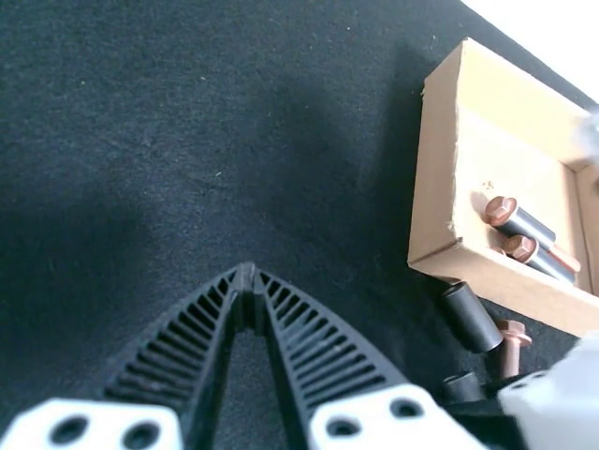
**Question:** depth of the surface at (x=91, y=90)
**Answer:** 21.0cm.

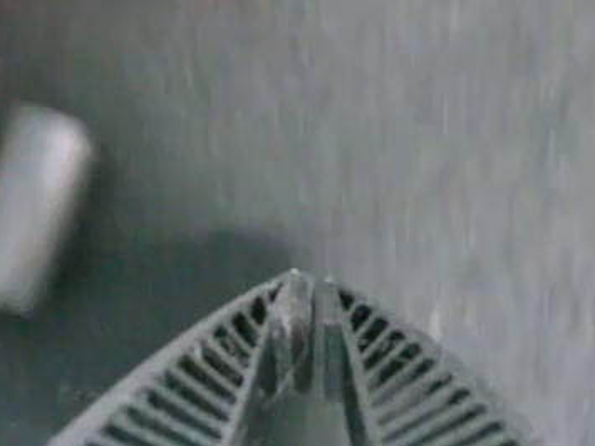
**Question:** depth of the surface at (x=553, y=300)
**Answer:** 14.9cm.

